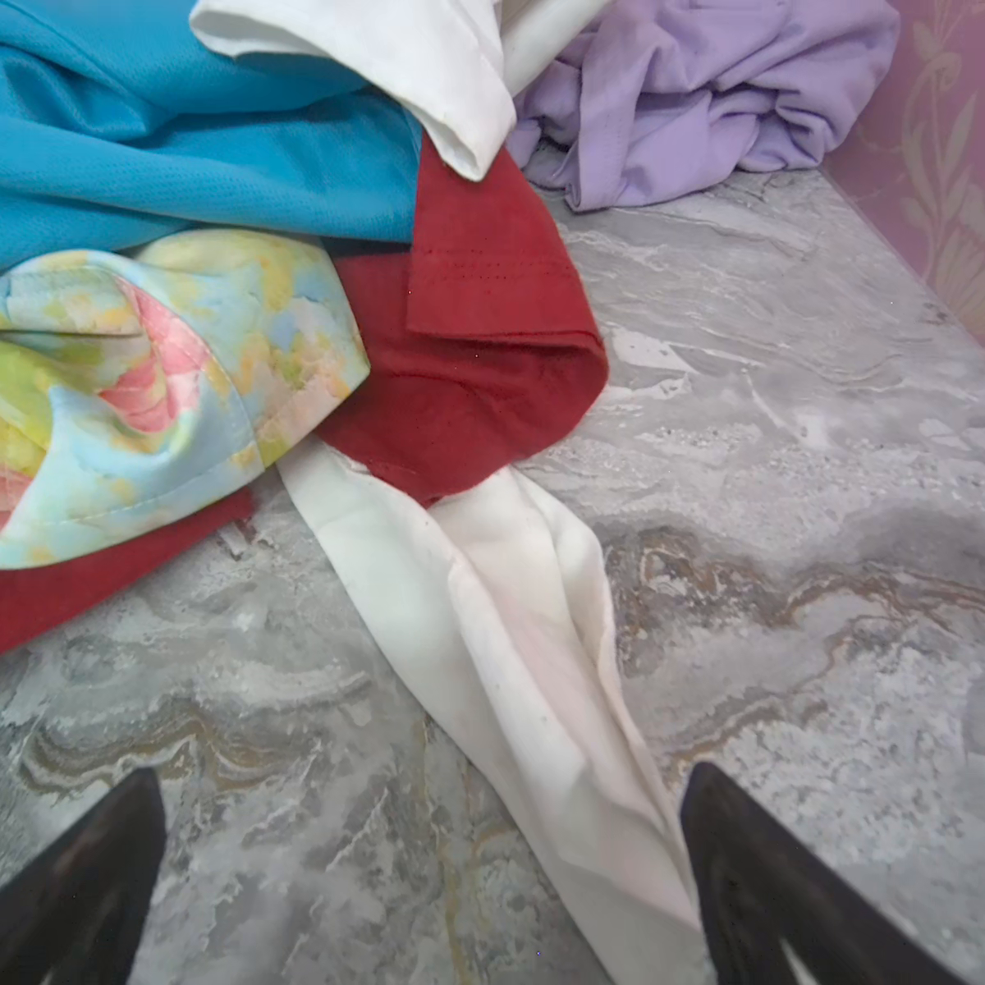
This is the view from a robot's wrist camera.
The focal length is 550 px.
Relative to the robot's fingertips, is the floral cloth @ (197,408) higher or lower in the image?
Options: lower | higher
higher
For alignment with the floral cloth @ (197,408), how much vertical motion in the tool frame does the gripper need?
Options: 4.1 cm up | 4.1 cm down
4.1 cm up
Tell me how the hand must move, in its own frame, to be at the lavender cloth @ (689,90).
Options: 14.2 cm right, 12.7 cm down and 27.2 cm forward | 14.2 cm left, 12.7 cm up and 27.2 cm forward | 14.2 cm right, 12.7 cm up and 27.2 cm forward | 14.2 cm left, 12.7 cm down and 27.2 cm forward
14.2 cm right, 12.7 cm up and 27.2 cm forward
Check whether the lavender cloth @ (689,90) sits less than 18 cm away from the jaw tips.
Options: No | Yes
No
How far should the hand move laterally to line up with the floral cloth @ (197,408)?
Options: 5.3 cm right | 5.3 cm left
5.3 cm left
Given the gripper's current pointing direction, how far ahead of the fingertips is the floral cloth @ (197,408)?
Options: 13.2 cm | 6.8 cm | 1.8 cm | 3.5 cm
6.8 cm
